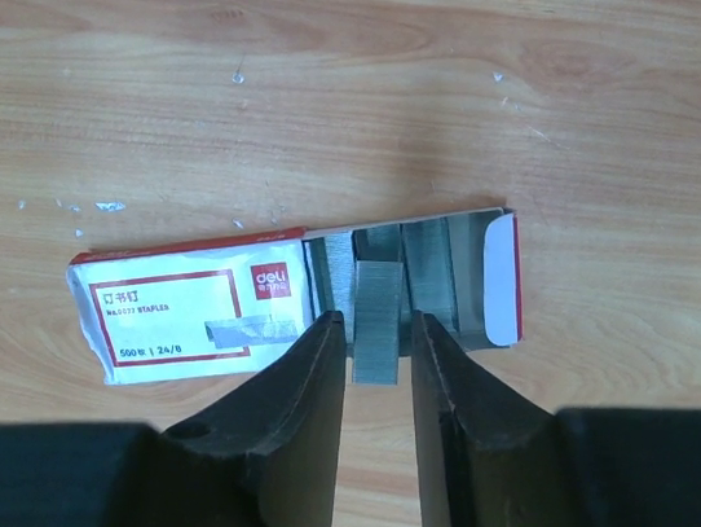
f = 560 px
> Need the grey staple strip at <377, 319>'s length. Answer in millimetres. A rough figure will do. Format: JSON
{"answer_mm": 33}
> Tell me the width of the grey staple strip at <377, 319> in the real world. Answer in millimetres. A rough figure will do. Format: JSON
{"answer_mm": 12}
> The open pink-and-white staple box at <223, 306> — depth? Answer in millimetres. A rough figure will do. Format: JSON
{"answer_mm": 157}
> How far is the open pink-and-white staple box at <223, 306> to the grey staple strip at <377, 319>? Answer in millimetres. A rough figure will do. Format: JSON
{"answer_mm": 45}
